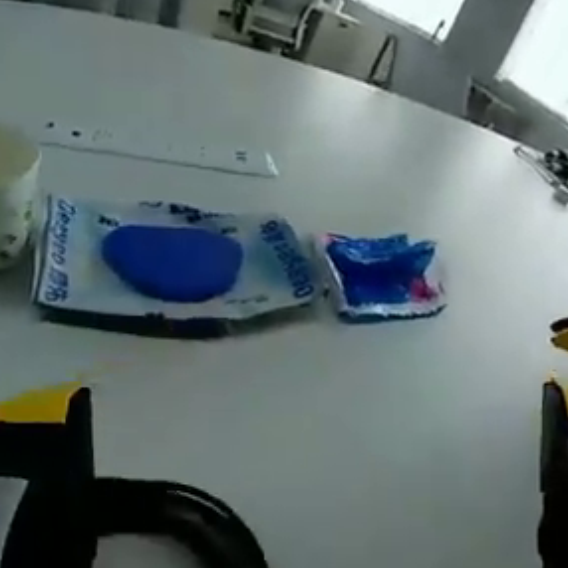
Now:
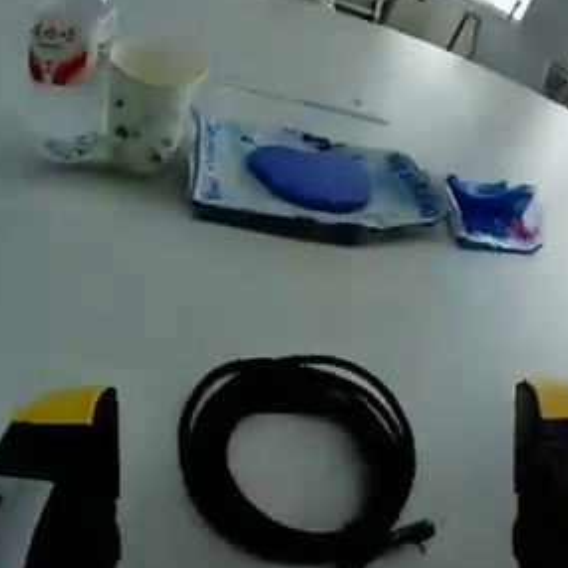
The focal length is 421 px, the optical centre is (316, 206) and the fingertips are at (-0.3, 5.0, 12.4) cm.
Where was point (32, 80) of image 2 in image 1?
out of view
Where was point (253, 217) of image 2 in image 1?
[99, 317]
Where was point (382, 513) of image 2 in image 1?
out of view
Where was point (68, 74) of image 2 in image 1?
out of view
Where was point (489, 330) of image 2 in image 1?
[376, 415]
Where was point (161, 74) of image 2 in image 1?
out of view
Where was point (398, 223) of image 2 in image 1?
[264, 309]
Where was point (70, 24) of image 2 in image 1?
out of view
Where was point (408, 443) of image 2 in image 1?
out of view
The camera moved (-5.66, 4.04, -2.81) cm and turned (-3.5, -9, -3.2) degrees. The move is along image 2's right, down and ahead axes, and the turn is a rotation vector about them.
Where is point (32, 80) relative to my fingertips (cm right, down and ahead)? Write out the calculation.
Match in image 1: out of view, so can't triangulate
Depth by eye ≈ 21.6 cm
Right of the camera ≈ -18.3 cm
Down from the camera ≈ -8.1 cm
From the fingertips = (right, down, depth) - fingertips = (-18.3, -8.1, 21.6) - (-0.3, 5.0, 12.4) = (-18.0, -13.1, 9.2) cm
Between the fingers? no
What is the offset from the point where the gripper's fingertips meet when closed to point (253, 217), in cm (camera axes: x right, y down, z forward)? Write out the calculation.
Match in image 1: (99, 317)
Lens distortion: too large to triangulate
Depth by eye ≈ 29.3 cm
Right of the camera = (x - centre x) × depth / focal length = (253 - 316) × 29.3 / 421 = -4.4 cm
Down from the camera = (y - centre y) × depth / focal length = (217 - 206) × 29.3 / 421 = 0.8 cm
From the fingertips = (right, down, depth) - fingertips = (-4.4, 0.8, 29.3) - (-0.3, 5.0, 12.4) = (-4.1, -4.2, 16.9) cm
Between the fingers? no
